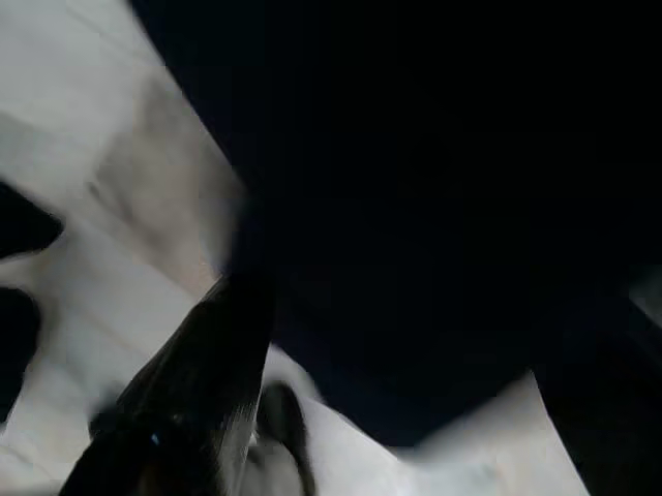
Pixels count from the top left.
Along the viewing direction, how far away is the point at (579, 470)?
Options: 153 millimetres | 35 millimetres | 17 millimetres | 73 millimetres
73 millimetres
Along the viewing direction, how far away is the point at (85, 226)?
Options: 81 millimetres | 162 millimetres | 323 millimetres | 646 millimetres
646 millimetres
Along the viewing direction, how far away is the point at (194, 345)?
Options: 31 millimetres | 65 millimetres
65 millimetres
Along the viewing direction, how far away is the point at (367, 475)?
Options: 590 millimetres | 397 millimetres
590 millimetres
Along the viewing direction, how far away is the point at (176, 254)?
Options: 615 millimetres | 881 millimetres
615 millimetres
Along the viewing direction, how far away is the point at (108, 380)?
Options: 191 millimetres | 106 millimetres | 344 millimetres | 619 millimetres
619 millimetres
